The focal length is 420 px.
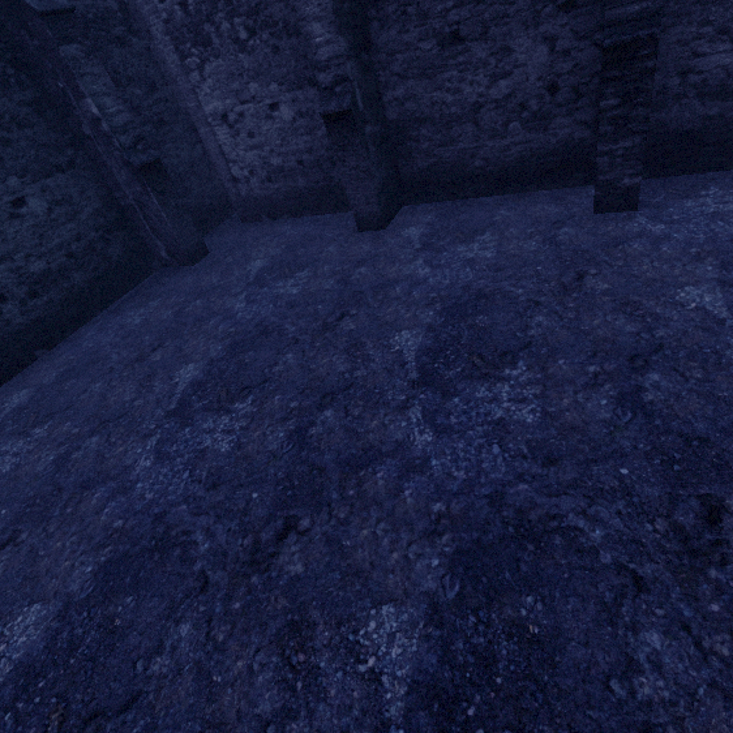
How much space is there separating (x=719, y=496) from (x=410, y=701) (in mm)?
2592

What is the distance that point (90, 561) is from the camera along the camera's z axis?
421cm

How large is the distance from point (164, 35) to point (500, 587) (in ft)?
36.8

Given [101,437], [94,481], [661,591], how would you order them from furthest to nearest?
[101,437]
[94,481]
[661,591]

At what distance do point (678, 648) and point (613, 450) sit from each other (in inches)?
55.7

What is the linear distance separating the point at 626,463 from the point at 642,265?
122 inches

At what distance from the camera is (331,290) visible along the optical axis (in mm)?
6983

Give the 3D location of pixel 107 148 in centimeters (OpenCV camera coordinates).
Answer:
(-513, -435, 820)

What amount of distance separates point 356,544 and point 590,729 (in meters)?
1.85

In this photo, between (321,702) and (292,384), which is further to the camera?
(292,384)

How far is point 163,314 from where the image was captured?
26.5ft

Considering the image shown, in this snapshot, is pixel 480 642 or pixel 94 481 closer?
pixel 480 642

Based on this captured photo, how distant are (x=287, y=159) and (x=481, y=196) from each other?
4430mm

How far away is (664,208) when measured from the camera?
6.06m

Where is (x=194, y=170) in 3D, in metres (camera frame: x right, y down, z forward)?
(-4.46, -5.15, 10.77)

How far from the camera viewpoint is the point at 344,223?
9101 millimetres

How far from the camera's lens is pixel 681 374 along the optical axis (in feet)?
12.7

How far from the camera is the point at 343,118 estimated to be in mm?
6995

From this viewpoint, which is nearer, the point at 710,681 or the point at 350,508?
the point at 710,681

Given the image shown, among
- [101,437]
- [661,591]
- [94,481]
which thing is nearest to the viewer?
[661,591]

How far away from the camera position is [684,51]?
18.5 ft

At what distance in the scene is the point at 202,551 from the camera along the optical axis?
3.94 m

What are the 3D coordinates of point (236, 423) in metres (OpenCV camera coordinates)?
(-1.57, 0.67, 5.13)
